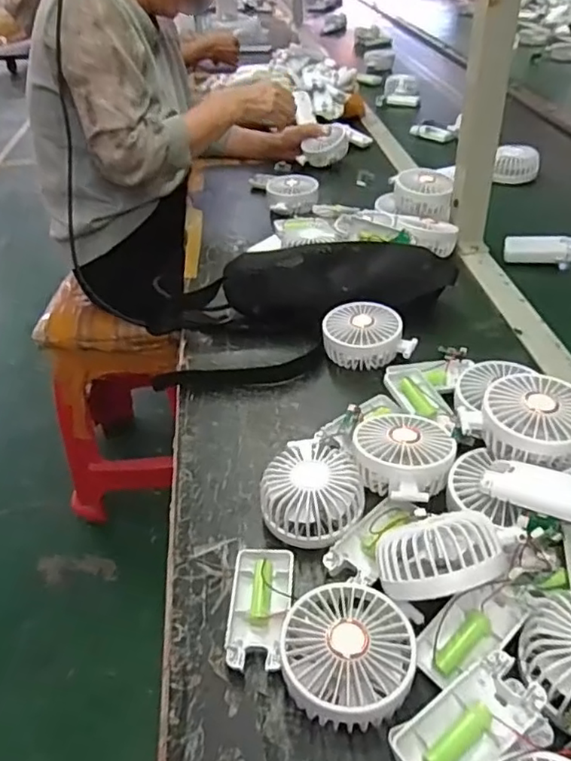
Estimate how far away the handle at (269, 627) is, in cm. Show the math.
Edges: (260, 549), (242, 672)
Physical span ≈ 9.2 cm
Span in the image = √((260 − 242)² + (672 − 549)²) = 124 px
Focal length ≈ 600 px
Distance from the camera = focal length × physical span ÷ span in the image = 600 × 9.2 ÷ 124 = 44.5 cm
